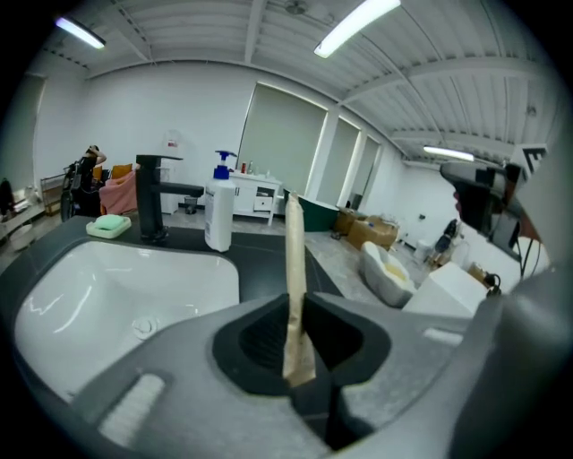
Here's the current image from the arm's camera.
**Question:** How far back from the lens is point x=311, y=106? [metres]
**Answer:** 2.11

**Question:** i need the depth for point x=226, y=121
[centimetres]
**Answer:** 176

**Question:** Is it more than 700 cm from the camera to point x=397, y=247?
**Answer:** No

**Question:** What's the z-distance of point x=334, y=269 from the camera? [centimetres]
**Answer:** 157

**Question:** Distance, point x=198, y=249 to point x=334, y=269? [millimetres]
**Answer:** 1575

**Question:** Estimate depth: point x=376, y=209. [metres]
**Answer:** 3.66

